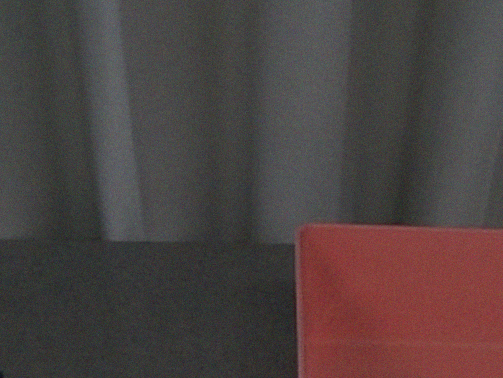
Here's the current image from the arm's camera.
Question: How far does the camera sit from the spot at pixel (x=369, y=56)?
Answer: About 0.663 m.

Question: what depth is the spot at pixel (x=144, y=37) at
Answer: 0.647 m or so.

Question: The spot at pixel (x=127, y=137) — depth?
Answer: 0.698 m from the camera.

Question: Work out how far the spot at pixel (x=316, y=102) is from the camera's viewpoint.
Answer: 0.670 m.

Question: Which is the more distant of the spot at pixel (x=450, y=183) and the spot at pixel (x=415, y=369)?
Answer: The spot at pixel (x=450, y=183), it's more distant.

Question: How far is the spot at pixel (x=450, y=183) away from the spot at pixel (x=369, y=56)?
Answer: Somewhere around 0.146 m.

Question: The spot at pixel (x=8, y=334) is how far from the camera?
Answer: I'd say 0.603 m.

